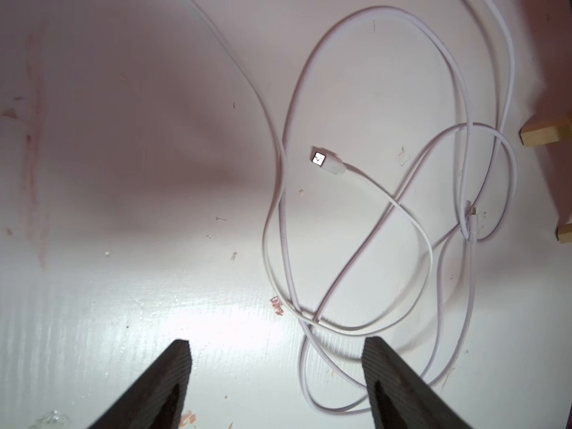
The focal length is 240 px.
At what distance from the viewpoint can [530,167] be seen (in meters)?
0.29

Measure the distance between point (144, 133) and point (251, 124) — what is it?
0.06 meters

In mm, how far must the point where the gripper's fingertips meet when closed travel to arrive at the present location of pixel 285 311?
88

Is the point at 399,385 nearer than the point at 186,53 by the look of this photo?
Yes

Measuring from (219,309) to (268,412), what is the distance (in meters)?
0.09

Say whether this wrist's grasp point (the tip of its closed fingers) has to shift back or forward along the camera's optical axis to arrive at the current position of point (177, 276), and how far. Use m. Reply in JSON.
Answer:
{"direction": "forward", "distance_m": 0.052}

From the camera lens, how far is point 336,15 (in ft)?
0.56

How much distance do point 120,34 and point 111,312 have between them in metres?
0.14

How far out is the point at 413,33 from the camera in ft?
0.65

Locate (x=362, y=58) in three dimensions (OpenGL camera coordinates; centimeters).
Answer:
(5.7, 11.0, -18.2)

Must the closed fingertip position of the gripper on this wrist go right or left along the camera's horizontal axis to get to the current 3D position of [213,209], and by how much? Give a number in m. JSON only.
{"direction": "left", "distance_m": 0.043}

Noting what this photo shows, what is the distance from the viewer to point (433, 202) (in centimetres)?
23.1

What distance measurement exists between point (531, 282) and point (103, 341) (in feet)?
1.50

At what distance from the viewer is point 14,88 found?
0.11m

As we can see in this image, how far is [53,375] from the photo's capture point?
12.7 centimetres

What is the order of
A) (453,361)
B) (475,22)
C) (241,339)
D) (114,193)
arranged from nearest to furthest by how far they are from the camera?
(114,193), (241,339), (475,22), (453,361)

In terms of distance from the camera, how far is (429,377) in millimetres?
259

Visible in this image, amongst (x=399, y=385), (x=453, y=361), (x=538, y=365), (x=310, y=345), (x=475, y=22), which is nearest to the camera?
(x=399, y=385)

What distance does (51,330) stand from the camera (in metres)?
0.12

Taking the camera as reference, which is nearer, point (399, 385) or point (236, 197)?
point (399, 385)

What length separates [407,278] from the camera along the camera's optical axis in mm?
229

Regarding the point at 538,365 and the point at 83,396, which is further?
the point at 538,365

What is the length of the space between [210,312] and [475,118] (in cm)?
28.9

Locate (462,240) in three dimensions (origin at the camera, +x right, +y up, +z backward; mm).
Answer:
(180, -25, -254)

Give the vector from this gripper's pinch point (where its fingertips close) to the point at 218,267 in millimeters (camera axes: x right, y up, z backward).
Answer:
(-41, 17, -61)

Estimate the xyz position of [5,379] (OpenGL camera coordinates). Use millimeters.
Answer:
(-146, -80, -119)

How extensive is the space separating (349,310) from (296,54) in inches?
7.41
